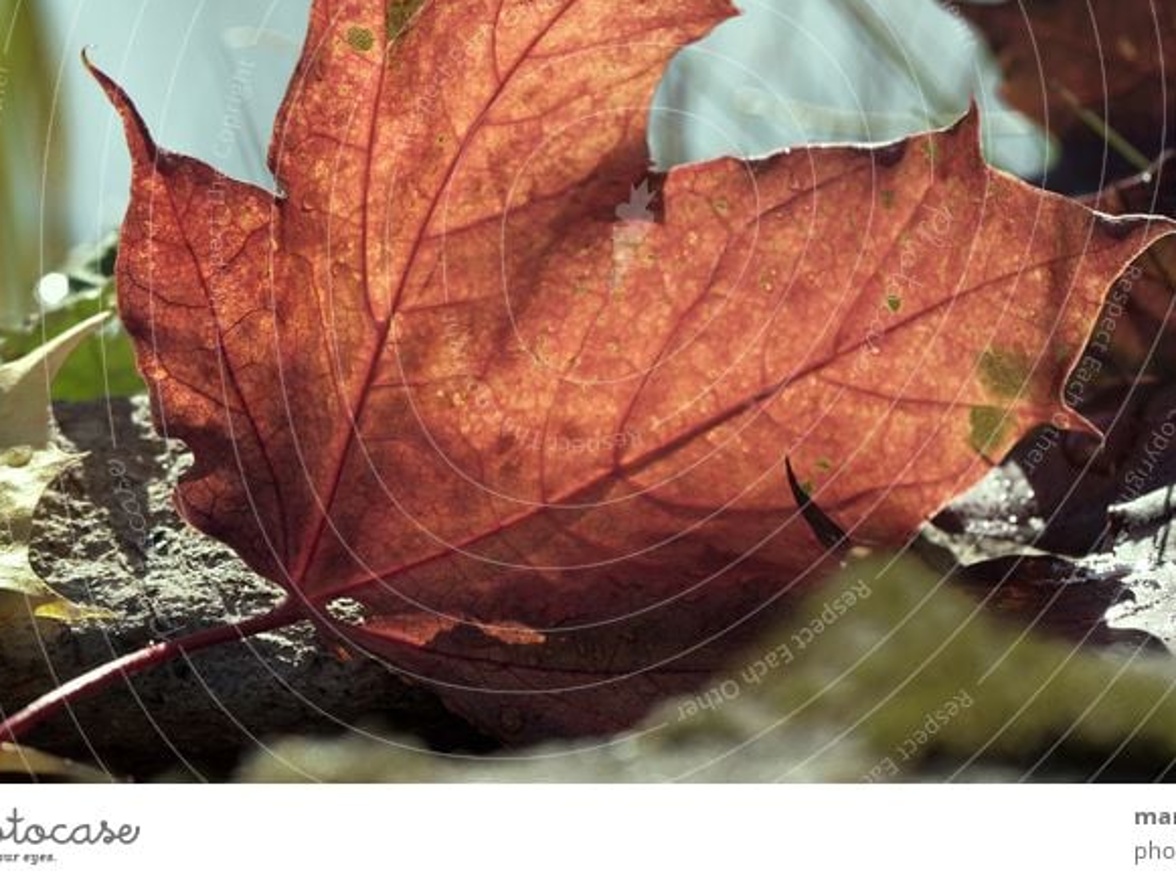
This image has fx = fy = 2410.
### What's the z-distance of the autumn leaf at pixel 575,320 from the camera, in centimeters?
23.9 centimeters.

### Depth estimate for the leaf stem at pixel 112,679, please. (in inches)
9.4 inches.

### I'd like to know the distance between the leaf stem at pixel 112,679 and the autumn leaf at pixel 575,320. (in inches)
2.3 inches.

